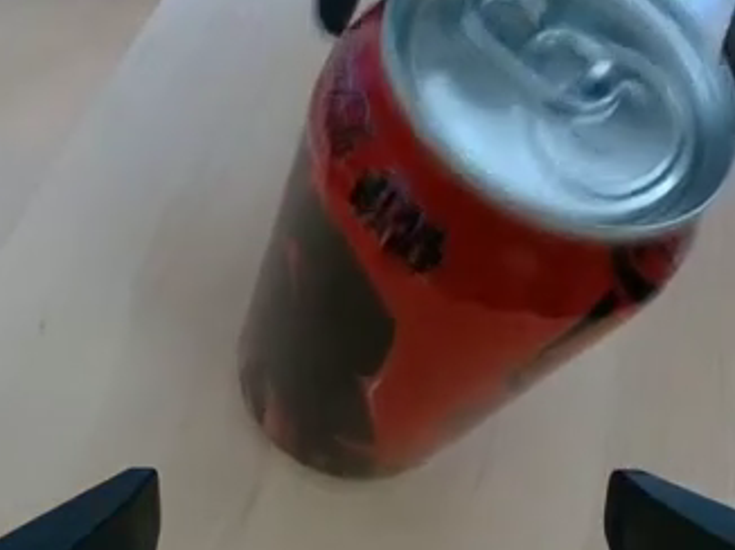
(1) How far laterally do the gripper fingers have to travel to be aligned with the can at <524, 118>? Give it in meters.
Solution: 0.020m to the right
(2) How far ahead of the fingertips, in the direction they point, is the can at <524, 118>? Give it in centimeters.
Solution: 1.6cm
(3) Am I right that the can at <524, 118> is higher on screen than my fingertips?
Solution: yes
